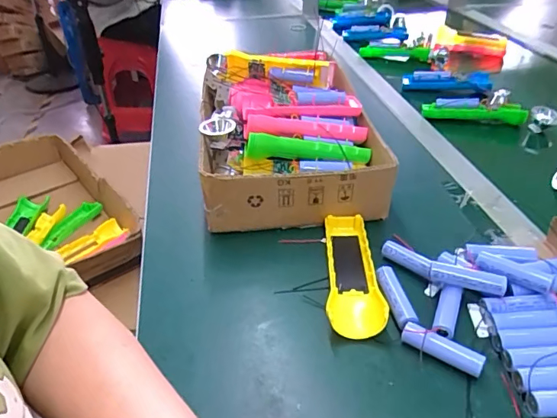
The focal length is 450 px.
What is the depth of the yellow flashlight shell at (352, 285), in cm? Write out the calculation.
Endpoints: (356, 214), (357, 340)
True span ≈ 12.4 cm
Span in the image = √((357 - 356)² + (340 - 214)²) = 126 px
Distance from the camera = focal length · true span / span in the image = 450 · 12.4 / 126 = 44.3 cm
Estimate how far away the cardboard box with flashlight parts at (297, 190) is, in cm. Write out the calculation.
Endpoints: (198, 161), (398, 161)
True span ≈ 26.6 cm
Span in the image = 398 - 198 = 200 px
Distance from the camera = focal length · true span / span in the image = 450 · 26.6 / 200 = 59.9 cm
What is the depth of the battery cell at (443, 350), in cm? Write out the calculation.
Endpoints: (403, 329), (482, 368)
True span ≈ 7.3 cm
Span in the image = √((482 - 403)² + (368 - 329)²) = 88 px
Distance from the camera = focal length · true span / span in the image = 450 · 7.3 / 88 = 37.3 cm
